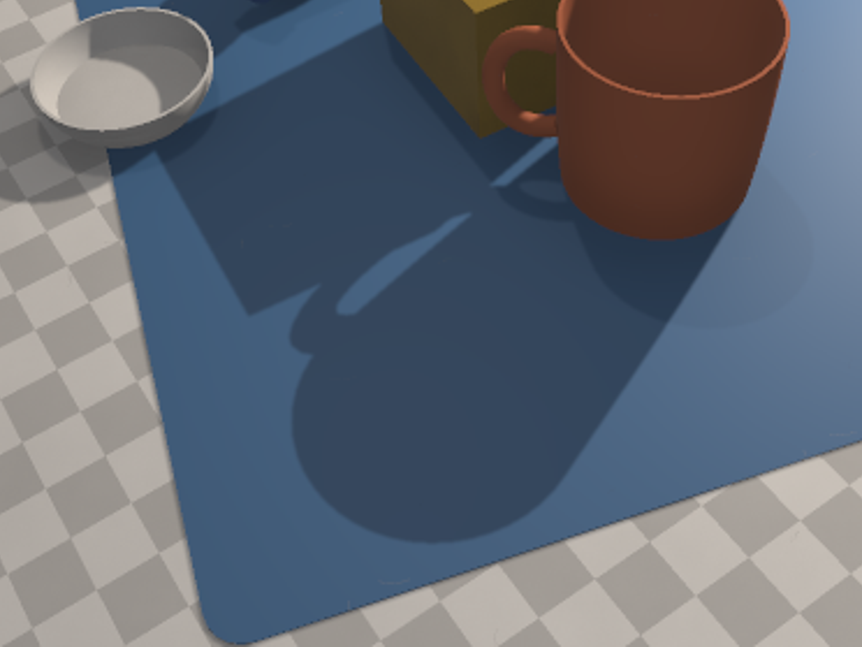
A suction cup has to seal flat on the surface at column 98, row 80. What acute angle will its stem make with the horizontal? 90 deg.
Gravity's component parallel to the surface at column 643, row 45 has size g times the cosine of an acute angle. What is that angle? 2 deg.
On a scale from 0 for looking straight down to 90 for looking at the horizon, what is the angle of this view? 36 deg.
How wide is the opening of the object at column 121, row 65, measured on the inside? 8 centimetres.
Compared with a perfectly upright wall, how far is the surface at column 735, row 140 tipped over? 1 deg.
